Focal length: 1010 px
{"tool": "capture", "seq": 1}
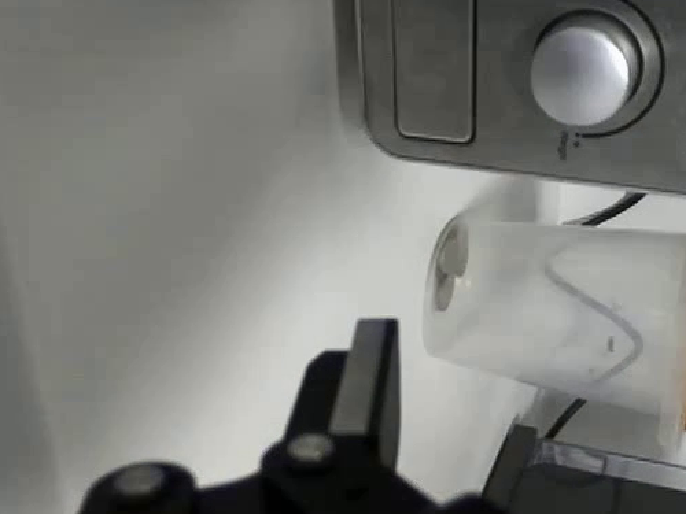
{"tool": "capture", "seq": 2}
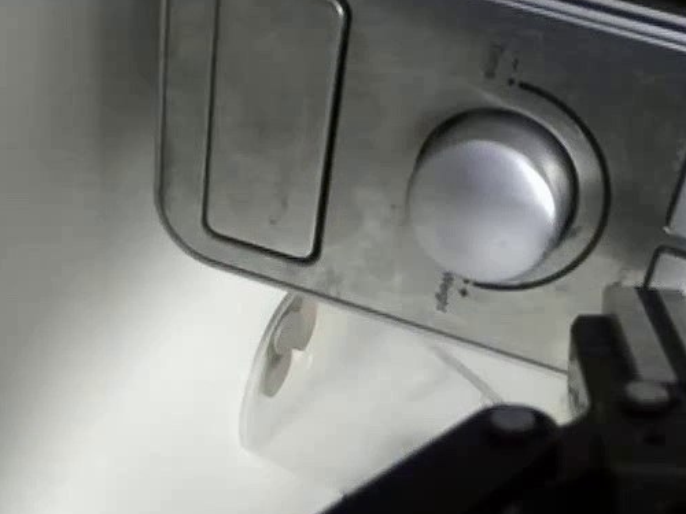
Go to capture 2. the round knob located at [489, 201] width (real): 29 millimetres
